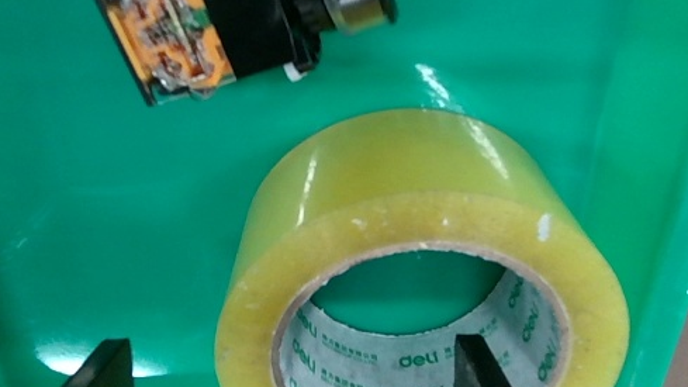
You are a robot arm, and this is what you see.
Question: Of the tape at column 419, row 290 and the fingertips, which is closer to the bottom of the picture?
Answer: The fingertips

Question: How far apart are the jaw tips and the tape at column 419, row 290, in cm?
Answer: Around 5.4 centimetres

